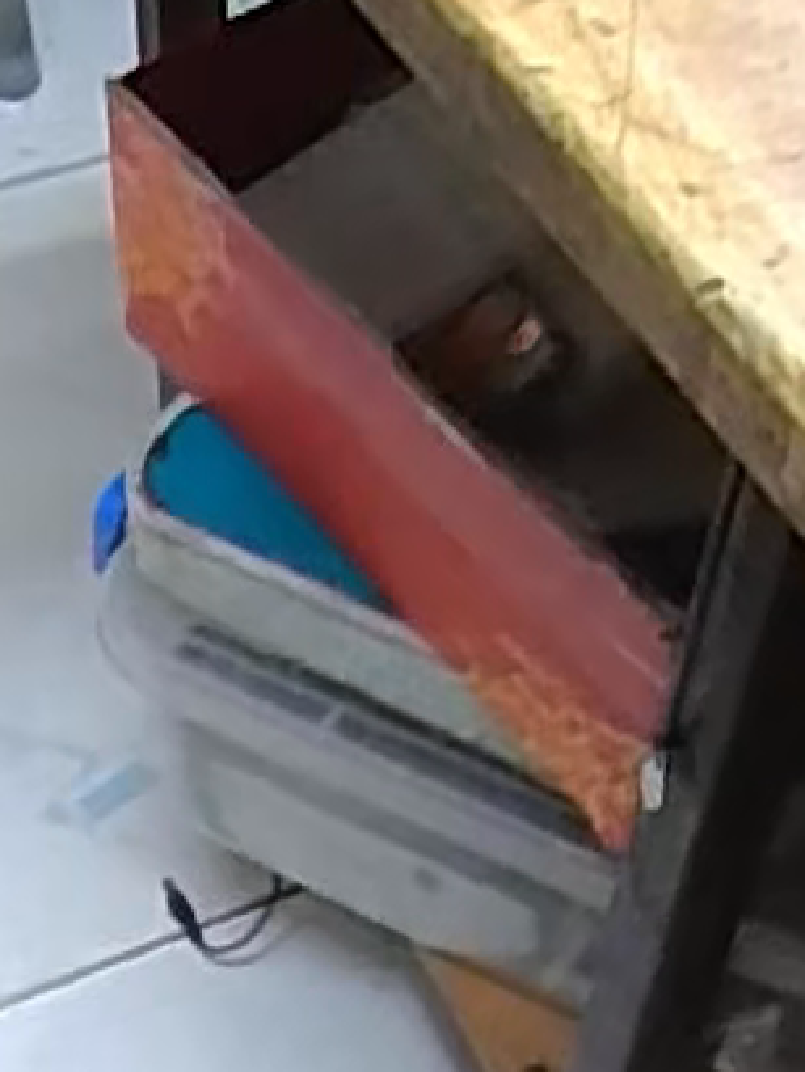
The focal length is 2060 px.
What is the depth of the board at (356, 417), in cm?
67.9
